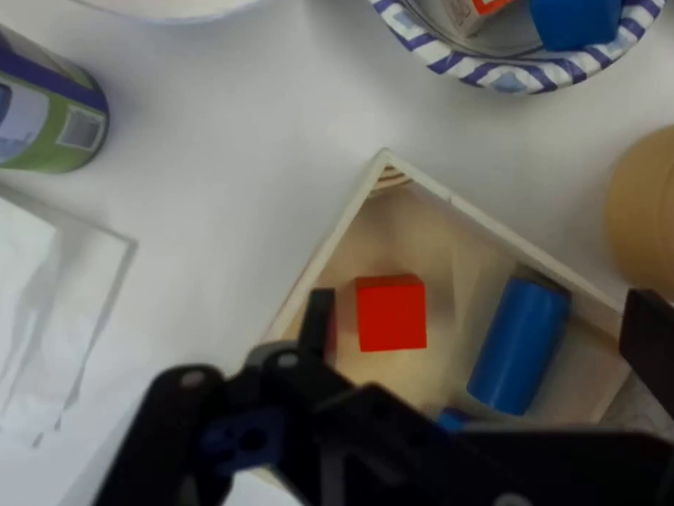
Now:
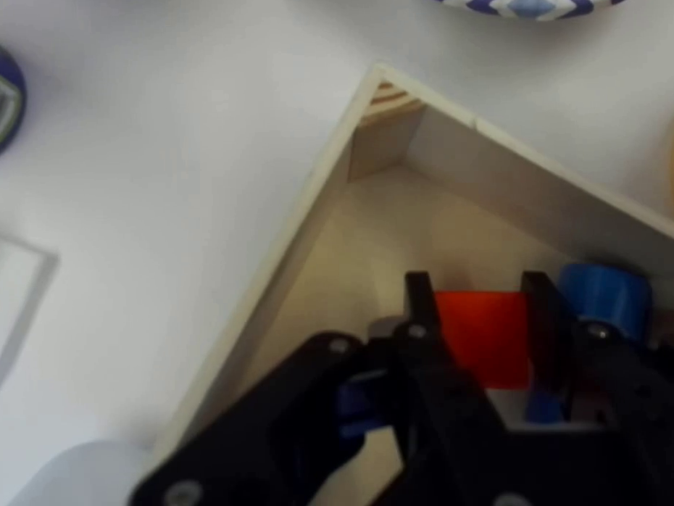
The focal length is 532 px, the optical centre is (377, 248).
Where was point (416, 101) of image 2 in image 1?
[410, 180]
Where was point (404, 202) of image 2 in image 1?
[398, 217]
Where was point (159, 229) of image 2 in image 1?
[212, 226]
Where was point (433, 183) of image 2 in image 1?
[422, 204]
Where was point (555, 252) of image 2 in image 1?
[509, 264]
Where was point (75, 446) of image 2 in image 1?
[154, 377]
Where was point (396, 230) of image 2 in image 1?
[391, 239]
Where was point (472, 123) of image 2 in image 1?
[448, 199]
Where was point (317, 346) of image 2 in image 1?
on the gripper
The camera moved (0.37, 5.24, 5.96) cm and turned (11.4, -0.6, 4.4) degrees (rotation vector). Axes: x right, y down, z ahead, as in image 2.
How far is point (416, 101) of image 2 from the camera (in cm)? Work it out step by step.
Match in image 1: (410, 180)
Lens distortion: small
Without the rotation = (410, 180) rotated by (-11.4, 0.6, -4.4) degrees = (414, 284)
Disparity in y = 284 - 101 = 183 px
Pixels from centre = 284 - 248 = 36 px
Depth = (focal length * move down - pixels from centre * move ahead) / disparity = (532 * 5.24 - 36 * 5.96) / 183 = (2787.68 - 214.56) / 183 = 2573.12 / 183 = 14.1 cm
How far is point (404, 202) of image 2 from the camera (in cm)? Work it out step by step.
Match in image 1: (398, 217)
Lens distortion: small
Without the rotation = (398, 217) rotated by (-11.4, 0.6, -4.4) degrees = (405, 322)
Disparity in y = 322 - 202 = 120 px
Pixels from centre = 322 - 248 = 74 px
Depth = (focal length * move down - pixels from centre * move ahead) / disparity = (532 * 5.24 - 74 * 5.96) / 120 = (2787.68 - 441.04) / 120 = 2346.64 / 120 = 19.6 cm
